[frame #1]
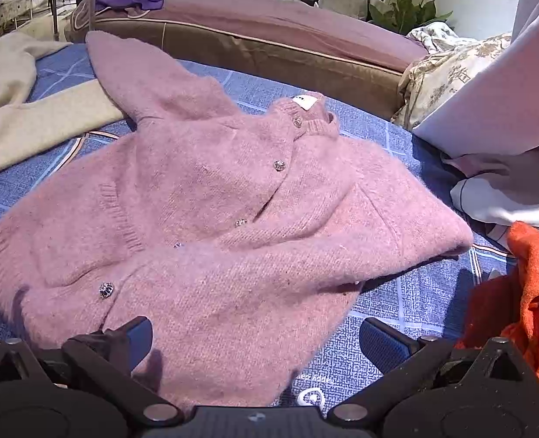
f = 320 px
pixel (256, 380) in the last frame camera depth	23.5 cm.
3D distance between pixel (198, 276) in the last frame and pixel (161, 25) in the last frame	94.5 cm.
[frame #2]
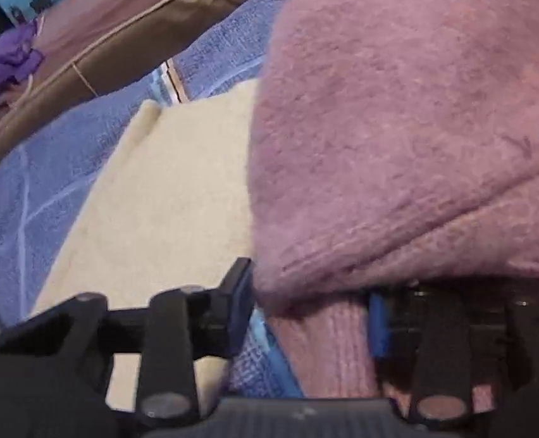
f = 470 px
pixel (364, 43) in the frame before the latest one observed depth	101.9 cm.
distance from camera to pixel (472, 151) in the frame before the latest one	48.4 cm.
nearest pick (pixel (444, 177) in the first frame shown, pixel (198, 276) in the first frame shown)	Pixel (198, 276) in the first frame shown.
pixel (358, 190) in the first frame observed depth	40.2 cm.
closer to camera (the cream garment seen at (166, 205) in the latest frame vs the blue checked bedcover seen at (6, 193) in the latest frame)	The cream garment.
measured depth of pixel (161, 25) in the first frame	85.1 cm.
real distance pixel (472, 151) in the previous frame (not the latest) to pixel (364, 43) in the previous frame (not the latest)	74.4 cm.
